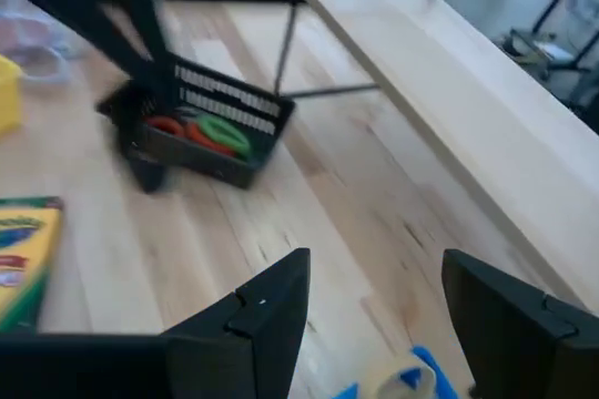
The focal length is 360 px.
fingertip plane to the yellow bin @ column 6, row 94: 0.225 meters
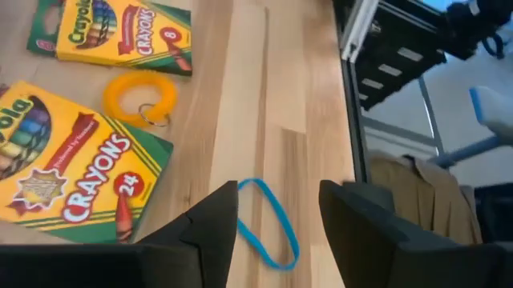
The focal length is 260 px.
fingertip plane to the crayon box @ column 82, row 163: 0.036 meters
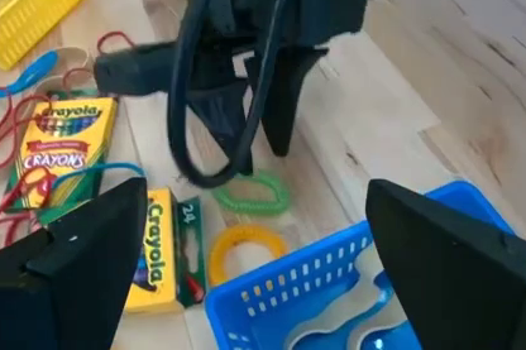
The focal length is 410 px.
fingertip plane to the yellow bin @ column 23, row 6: 0.301 meters
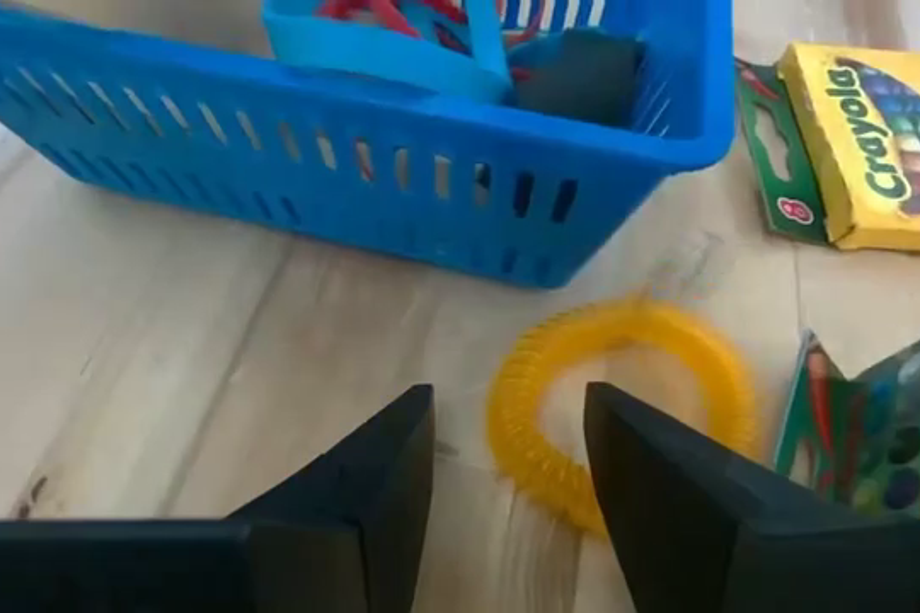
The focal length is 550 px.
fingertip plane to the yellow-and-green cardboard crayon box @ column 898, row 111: 0.066 meters
